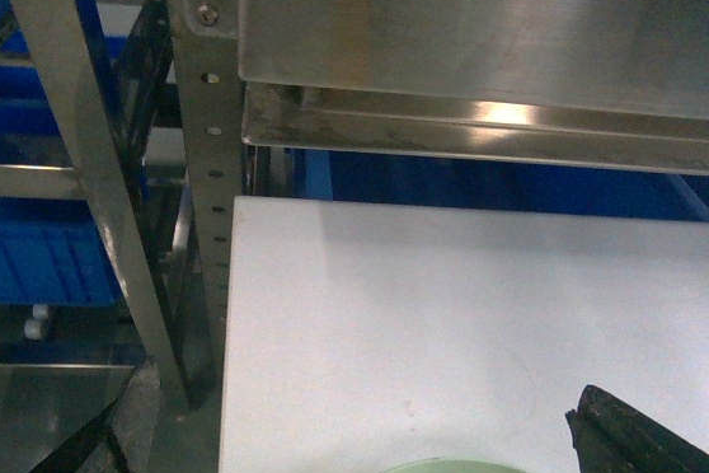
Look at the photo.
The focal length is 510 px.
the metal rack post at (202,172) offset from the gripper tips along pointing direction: 0.371 m
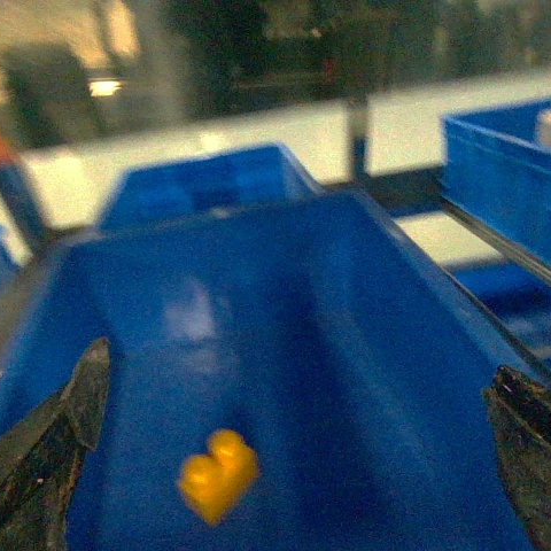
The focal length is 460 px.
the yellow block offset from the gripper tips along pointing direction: 0.173 m
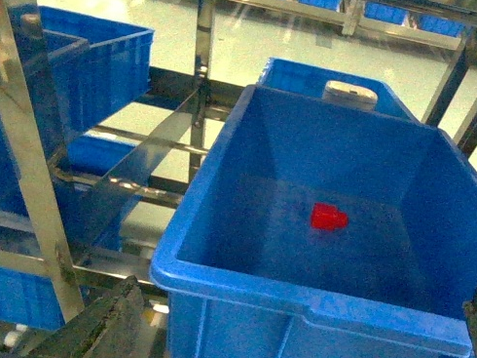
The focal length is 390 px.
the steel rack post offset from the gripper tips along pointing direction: 0.262 m
